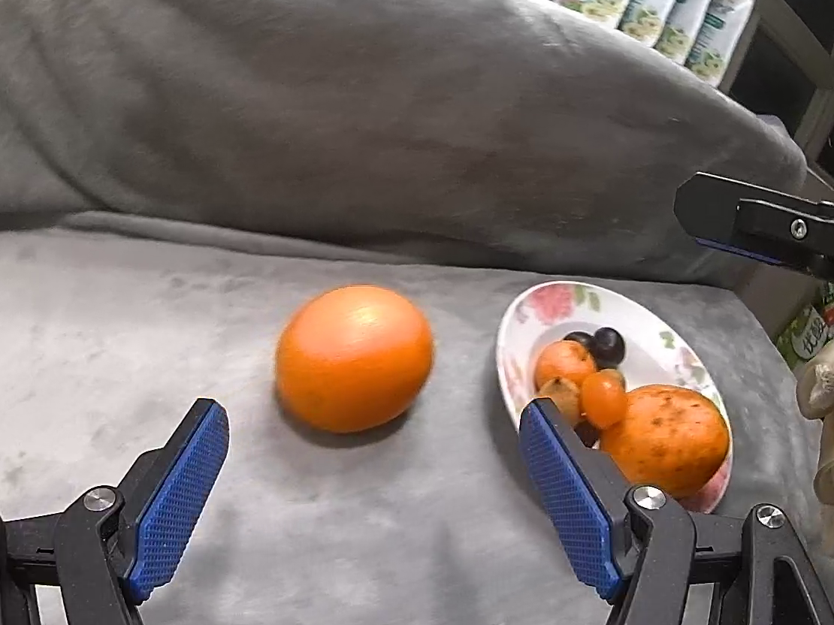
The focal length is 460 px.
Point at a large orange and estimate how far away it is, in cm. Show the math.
Location: (355, 353)
Edge pixels: (276, 359), (432, 359)
Size in the image = 432 - 276 = 156 px
Physical size ~ 6.9 cm
Distance = focal length * physical size / size in the image = 460 * 6.9 / 156 = 20.3 cm
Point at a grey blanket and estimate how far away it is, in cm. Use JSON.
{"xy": [352, 89], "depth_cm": 23.6}
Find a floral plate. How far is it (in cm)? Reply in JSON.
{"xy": [556, 309], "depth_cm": 28.7}
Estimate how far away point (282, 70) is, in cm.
22.3
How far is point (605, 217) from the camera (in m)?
0.342
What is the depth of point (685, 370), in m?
0.269
